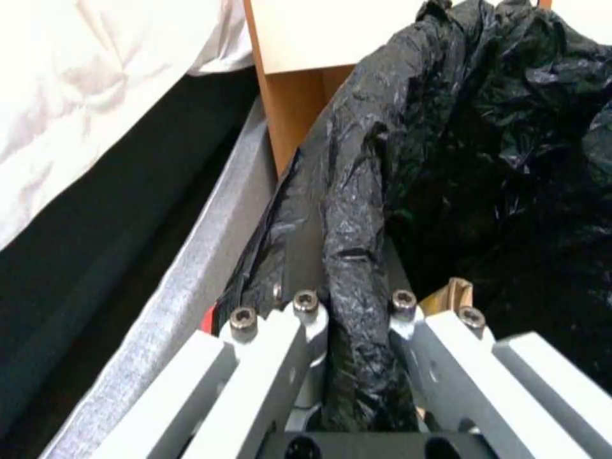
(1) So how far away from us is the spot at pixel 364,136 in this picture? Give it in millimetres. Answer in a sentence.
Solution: The z-distance from the camera to the spot at pixel 364,136 is 114 millimetres.
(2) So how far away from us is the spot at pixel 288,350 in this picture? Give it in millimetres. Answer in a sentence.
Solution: The z-distance from the camera to the spot at pixel 288,350 is 78 millimetres.
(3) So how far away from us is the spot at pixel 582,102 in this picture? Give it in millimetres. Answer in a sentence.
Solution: The z-distance from the camera to the spot at pixel 582,102 is 159 millimetres.
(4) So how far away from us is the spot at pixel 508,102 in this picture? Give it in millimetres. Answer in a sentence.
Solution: The z-distance from the camera to the spot at pixel 508,102 is 164 millimetres.
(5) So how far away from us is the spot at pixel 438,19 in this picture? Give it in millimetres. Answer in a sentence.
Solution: The z-distance from the camera to the spot at pixel 438,19 is 147 millimetres.
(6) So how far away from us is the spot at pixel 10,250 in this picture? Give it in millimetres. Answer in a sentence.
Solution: The z-distance from the camera to the spot at pixel 10,250 is 265 millimetres.
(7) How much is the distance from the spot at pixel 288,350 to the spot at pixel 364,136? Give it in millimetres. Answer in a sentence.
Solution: From the spot at pixel 288,350 to the spot at pixel 364,136 it is 65 millimetres.
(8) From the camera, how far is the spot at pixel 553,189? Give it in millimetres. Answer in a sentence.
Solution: In camera coordinates, the spot at pixel 553,189 has a depth of 185 millimetres.
